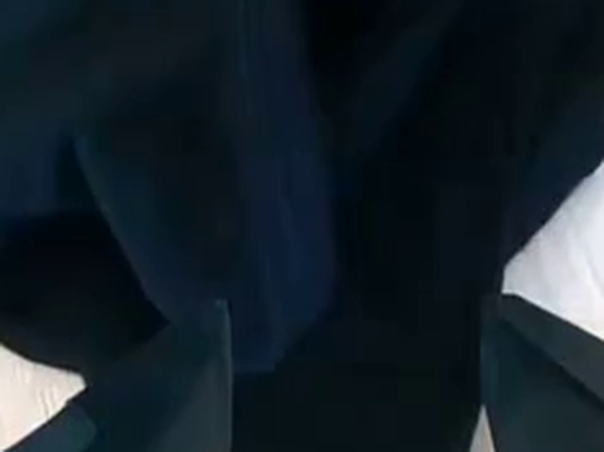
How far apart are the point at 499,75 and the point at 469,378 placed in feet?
0.199

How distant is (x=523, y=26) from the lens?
17.0cm

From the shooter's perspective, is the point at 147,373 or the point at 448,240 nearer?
the point at 147,373

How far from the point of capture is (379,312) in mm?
167

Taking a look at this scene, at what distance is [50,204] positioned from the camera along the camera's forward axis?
0.583ft

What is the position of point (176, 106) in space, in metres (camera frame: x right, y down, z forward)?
(-0.026, -0.025, 0.173)

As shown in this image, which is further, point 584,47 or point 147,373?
point 584,47

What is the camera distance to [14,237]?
0.599ft

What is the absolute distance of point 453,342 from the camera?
0.538 feet

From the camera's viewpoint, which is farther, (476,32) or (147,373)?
(476,32)

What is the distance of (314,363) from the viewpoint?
167mm

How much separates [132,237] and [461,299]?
6.7cm

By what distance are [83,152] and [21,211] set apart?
0.065 feet

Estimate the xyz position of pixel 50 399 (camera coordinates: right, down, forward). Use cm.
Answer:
(-5.6, 3.8, 18.3)

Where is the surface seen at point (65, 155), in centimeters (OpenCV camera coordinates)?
(-5.0, -1.5, 17.5)

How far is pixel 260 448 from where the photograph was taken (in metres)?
0.169

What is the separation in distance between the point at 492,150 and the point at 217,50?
60mm

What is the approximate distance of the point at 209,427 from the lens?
0.274 ft

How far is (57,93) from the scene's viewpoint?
179mm

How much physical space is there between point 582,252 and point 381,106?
0.164ft

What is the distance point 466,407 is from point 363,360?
22 mm
